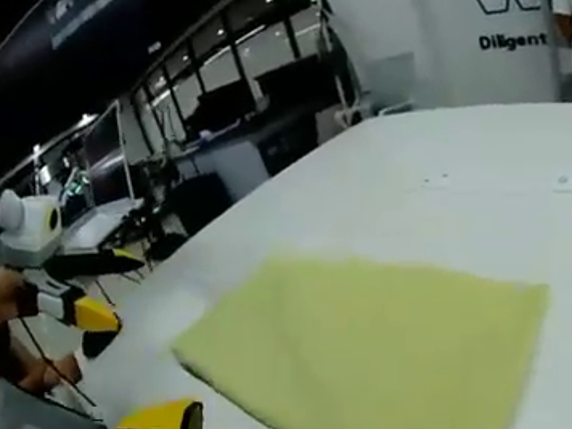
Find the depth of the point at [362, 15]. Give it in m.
I'd say 2.242 m.

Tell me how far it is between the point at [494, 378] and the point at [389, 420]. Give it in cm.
~8.4 cm

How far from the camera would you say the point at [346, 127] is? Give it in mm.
About 2492 mm from the camera.

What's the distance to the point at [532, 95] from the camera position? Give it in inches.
That's 76.3 in.

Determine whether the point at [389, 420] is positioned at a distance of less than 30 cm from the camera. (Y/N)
Y.

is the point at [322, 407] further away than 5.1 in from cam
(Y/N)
Y.

